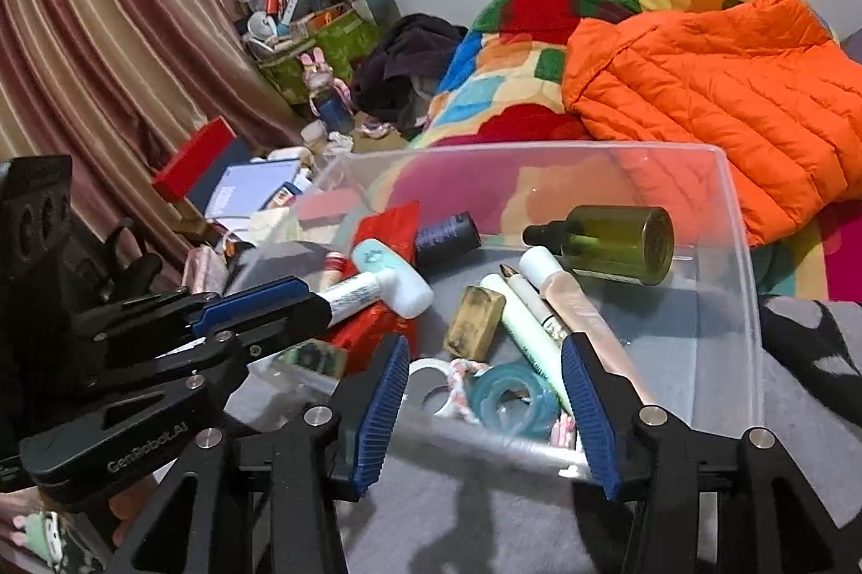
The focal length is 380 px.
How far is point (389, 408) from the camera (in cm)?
9.3
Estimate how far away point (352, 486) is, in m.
0.063
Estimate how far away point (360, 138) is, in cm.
101.0
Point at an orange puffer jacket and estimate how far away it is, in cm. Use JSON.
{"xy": [737, 86], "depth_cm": 31.6}
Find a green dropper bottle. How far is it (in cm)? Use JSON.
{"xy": [619, 241], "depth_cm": 18.3}
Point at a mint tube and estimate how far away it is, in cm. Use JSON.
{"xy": [391, 278], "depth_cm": 20.3}
